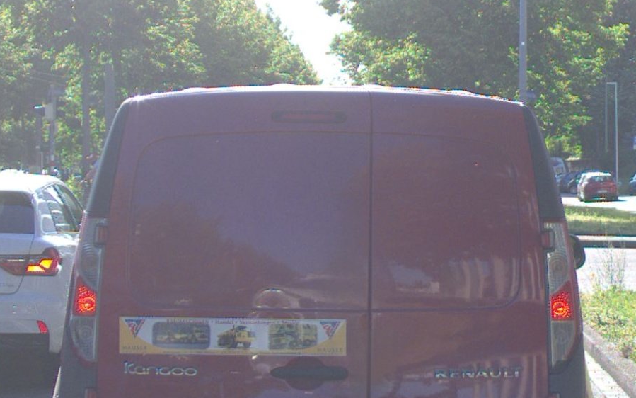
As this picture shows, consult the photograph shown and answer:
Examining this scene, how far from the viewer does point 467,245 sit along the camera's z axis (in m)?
7.48

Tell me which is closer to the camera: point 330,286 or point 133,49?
point 330,286

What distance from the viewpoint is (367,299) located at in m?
7.48

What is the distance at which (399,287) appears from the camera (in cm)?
746

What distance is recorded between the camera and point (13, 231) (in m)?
16.0

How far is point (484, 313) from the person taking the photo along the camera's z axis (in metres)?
7.48

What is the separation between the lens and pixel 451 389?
746 centimetres

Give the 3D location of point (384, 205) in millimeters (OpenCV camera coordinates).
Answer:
(205, 22, 7501)

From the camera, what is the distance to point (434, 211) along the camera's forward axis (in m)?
7.49

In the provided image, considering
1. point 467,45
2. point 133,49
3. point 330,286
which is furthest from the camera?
point 133,49

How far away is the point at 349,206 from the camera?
7500 mm

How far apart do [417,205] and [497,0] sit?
195ft

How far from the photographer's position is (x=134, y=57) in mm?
71429

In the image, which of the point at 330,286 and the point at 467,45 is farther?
the point at 467,45

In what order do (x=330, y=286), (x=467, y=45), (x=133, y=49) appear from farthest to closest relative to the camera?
(x=133, y=49) → (x=467, y=45) → (x=330, y=286)

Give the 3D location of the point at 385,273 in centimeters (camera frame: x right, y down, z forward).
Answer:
(21, 23, 745)

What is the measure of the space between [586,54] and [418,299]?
6048cm

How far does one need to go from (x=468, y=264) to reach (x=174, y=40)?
61790mm

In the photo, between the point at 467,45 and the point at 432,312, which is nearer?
the point at 432,312

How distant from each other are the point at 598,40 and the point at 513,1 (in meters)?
3.44

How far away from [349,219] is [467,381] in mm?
615

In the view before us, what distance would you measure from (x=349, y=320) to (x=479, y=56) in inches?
2305

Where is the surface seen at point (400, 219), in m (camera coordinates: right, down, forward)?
(0.25, 0.06, 7.46)
